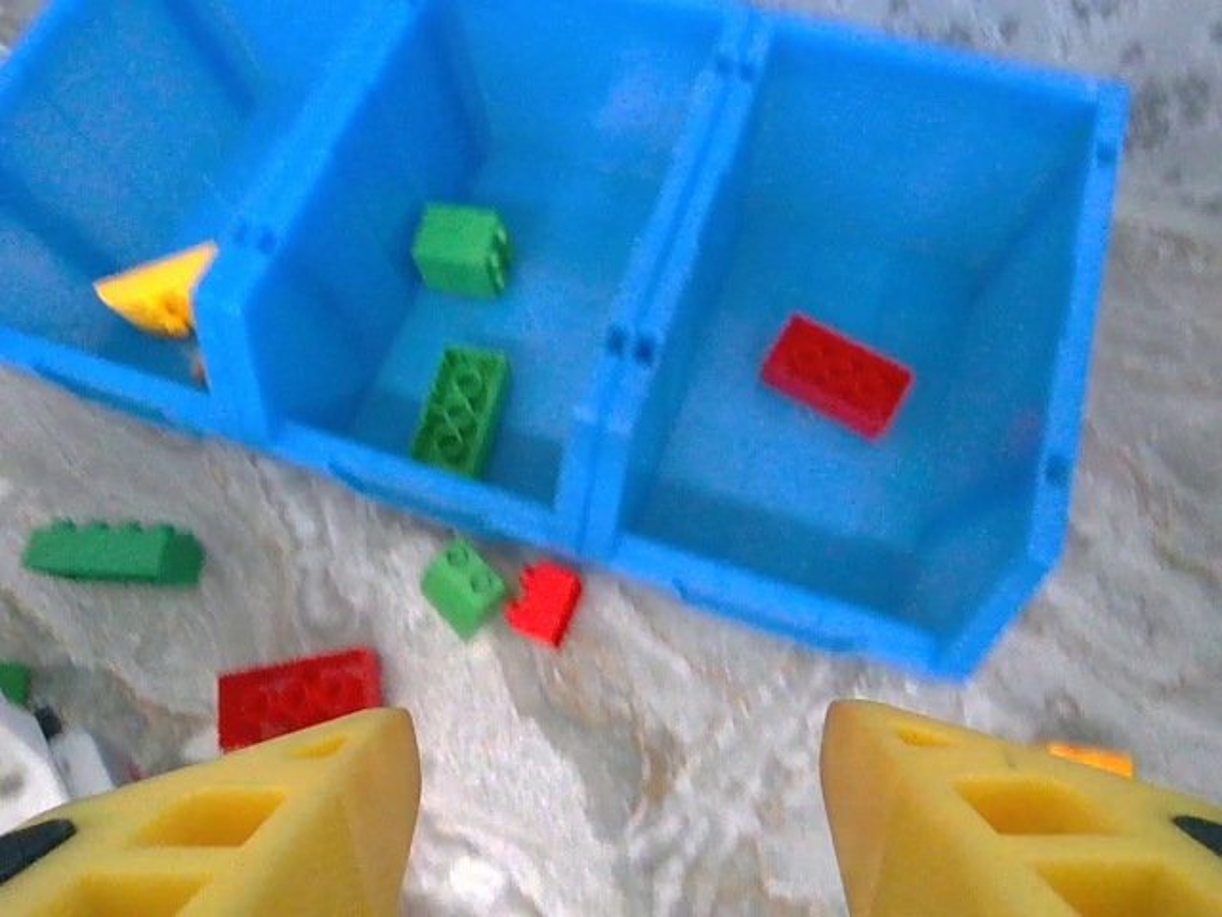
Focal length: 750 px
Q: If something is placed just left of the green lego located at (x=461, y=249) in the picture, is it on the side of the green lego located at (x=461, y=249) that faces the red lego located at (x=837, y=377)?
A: No.
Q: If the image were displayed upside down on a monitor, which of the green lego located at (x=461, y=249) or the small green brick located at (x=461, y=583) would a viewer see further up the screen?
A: The small green brick.
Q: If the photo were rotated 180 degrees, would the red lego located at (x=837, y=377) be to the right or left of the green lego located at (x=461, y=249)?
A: Left.
